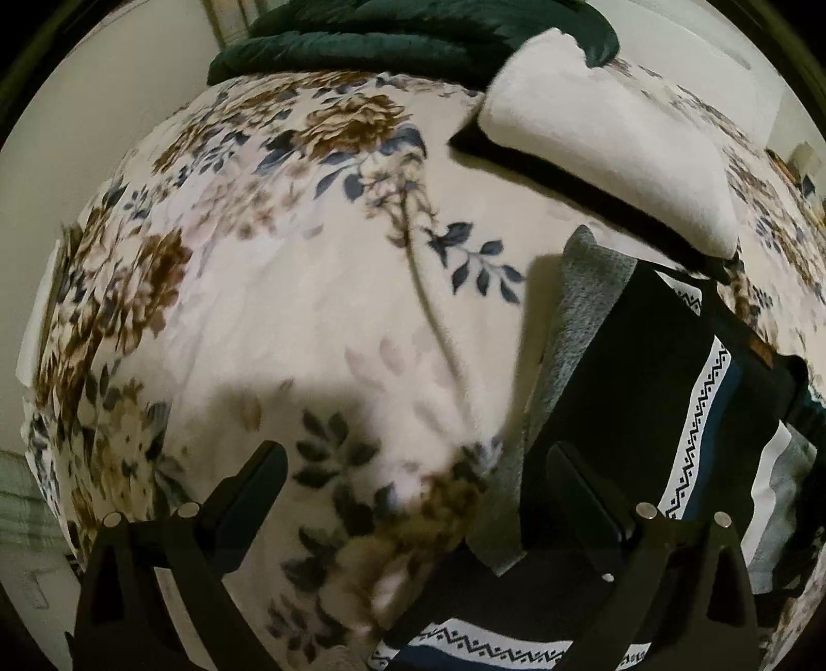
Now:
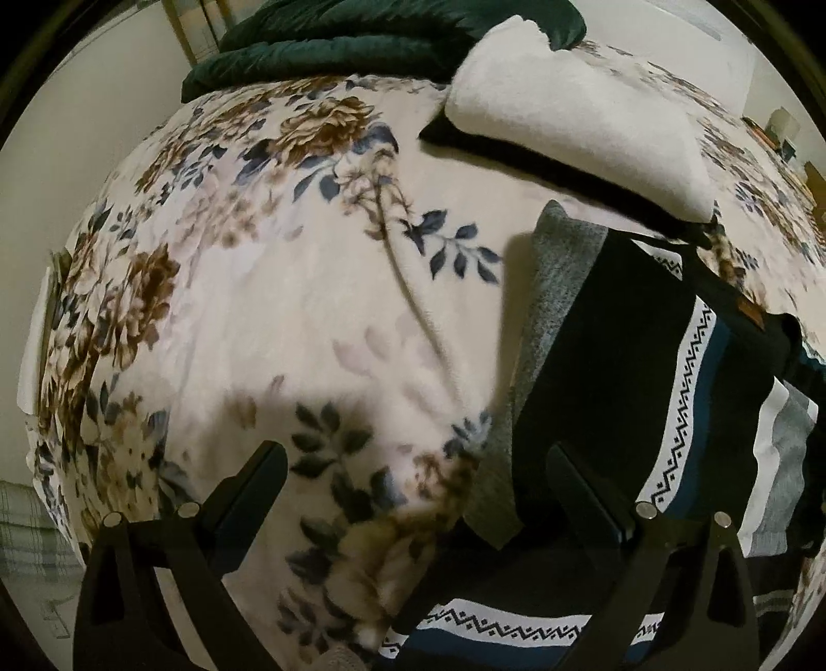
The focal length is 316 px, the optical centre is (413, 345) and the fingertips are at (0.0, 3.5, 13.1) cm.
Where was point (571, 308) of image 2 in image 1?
[593, 340]
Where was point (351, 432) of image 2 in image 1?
[358, 445]
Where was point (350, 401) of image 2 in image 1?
[359, 412]
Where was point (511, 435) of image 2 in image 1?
[522, 464]
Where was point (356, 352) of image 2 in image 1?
[369, 362]
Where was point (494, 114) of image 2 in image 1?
[527, 128]
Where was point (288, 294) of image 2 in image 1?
[303, 294]
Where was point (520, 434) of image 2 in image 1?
[531, 464]
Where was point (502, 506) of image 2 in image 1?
[506, 532]
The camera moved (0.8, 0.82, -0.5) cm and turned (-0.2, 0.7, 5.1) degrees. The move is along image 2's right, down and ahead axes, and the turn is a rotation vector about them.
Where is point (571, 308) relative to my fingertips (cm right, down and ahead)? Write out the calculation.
In image 1: (593, 340)
Lens distortion: too large to triangulate
Estimated depth: about 16.4 cm
Right of the camera: about 9.0 cm
Down from the camera: about -2.1 cm
Offset = (right, down, depth) - fingertips = (9.0, -2.1, 16.4) - (0.0, 3.5, 13.1) = (9.0, -5.6, 3.3) cm
Between the fingers? no
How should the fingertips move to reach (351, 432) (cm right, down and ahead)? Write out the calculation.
In image 1: (358, 445)
Lens distortion: small
With the camera's turn undone = (358, 445) rotated by (0.2, -0.7, -5.1) degrees = (363, 449)
Shift in y = 449 - 432 = 17 px
Pixels from centre = 449 - 345 = 104 px
Depth = (focal length * move down - pixels from centre * move ahead) / shift = (316 * 0.82 - 104 * (-0.5)) / 17 = (259.12 - (-52)) / 17 = 311.12 / 17 = 18.3 cm
Right of the camera: about -3.7 cm
Down from the camera: about 5.3 cm
Offset = (right, down, depth) - fingertips = (-3.7, 5.3, 18.3) - (0.0, 3.5, 13.1) = (-3.7, 1.8, 5.2) cm
Between the fingers? no
